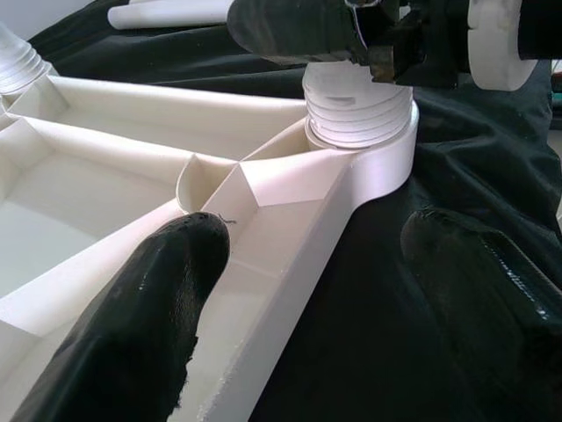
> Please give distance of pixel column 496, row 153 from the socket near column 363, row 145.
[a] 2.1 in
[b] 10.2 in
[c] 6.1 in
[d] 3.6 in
d
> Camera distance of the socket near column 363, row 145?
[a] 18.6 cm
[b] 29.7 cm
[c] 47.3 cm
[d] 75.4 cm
a
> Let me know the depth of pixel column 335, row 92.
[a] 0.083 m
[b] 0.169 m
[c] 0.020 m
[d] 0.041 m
b
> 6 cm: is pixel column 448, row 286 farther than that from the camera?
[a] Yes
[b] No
a
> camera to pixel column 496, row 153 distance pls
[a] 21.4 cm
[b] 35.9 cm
a
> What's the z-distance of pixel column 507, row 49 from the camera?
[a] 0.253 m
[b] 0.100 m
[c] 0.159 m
b
